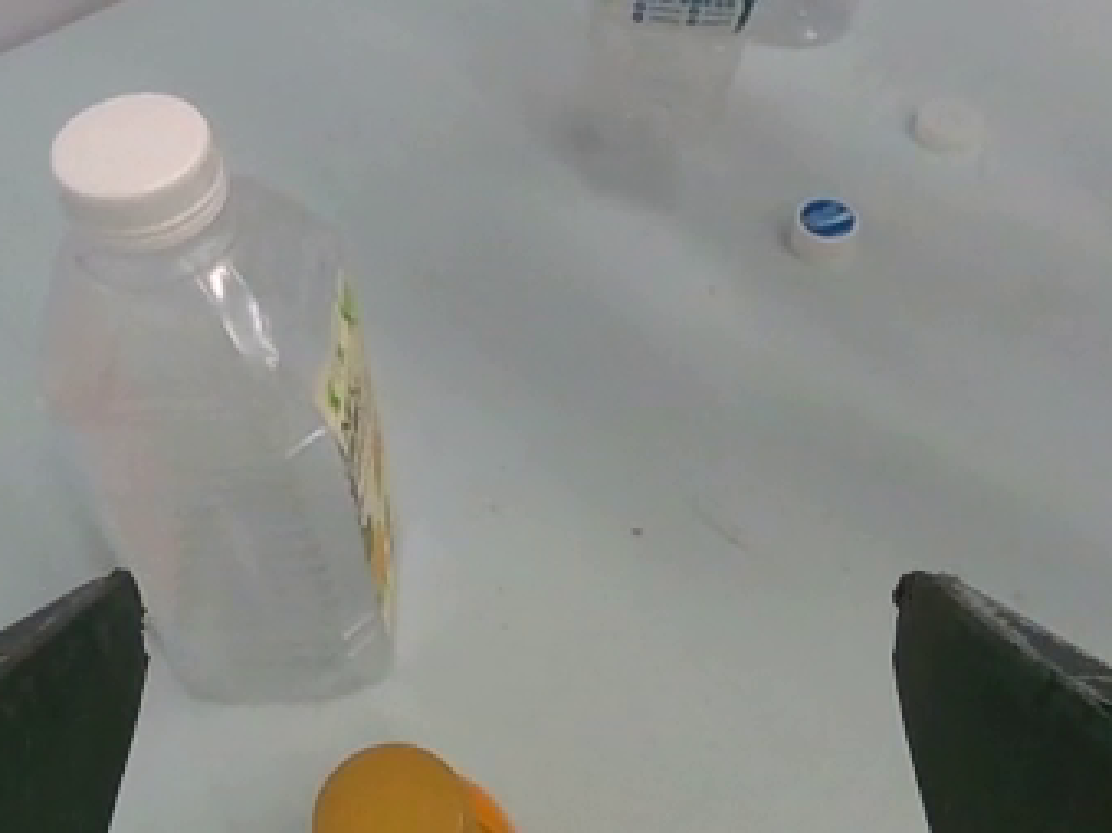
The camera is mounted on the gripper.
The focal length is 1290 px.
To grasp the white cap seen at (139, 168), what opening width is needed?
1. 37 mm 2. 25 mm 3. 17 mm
1
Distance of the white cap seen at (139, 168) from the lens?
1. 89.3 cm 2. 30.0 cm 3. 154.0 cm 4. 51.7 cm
2
